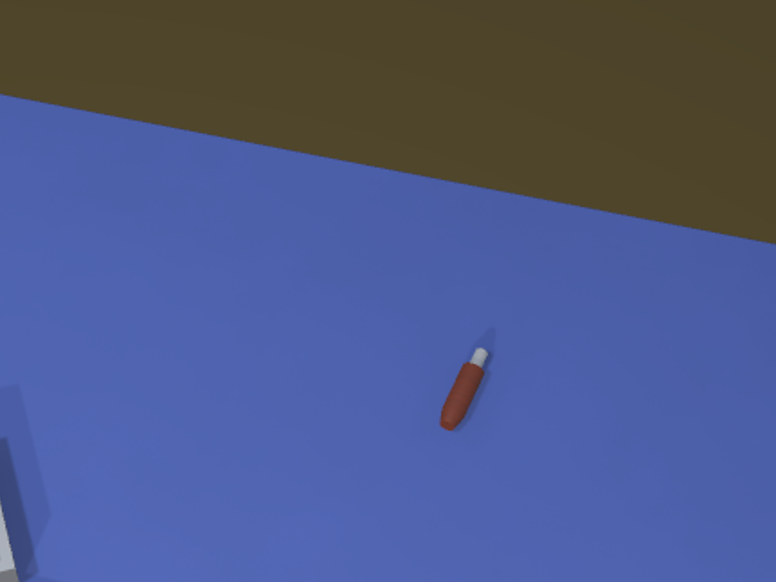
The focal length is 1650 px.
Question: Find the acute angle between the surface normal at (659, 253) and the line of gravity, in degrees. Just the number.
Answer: 0

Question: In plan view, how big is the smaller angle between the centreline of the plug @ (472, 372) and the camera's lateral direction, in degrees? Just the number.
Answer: 67

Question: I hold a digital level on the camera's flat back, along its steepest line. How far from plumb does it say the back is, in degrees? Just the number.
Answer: 55

